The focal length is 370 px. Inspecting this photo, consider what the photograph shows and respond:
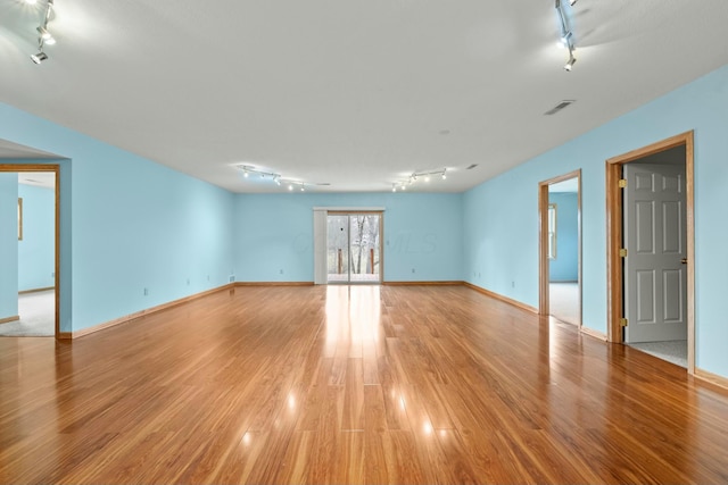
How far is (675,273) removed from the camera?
416cm

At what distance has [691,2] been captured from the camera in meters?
2.07

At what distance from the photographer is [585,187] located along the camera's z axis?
4.60m

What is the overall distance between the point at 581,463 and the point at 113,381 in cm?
332

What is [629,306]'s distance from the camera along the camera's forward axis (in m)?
4.04

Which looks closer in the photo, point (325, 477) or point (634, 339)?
point (325, 477)

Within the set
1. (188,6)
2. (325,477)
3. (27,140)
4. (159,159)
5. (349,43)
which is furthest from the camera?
(159,159)

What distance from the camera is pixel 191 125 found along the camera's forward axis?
4.16 m

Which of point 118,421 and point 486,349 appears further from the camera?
point 486,349

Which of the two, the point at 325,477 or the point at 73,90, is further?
the point at 73,90

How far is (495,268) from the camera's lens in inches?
298

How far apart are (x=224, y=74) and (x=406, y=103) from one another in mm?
1635

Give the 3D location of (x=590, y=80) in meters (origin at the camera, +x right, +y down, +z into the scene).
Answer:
(1.87, -1.34, 3.02)

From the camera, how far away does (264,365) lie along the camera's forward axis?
11.0 ft

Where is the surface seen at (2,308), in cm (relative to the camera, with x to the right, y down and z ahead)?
(-511, 93, 520)

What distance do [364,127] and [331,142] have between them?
0.77m

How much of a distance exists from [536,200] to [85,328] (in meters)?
6.55

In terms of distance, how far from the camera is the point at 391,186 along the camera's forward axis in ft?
28.7

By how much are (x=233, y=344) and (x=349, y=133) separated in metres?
2.79

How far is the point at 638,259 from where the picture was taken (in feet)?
13.4

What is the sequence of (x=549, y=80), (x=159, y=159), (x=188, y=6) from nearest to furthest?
1. (x=188, y=6)
2. (x=549, y=80)
3. (x=159, y=159)

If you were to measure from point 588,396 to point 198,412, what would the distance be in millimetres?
2698

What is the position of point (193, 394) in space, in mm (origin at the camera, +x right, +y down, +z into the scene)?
(-1248, 1119, 2697)
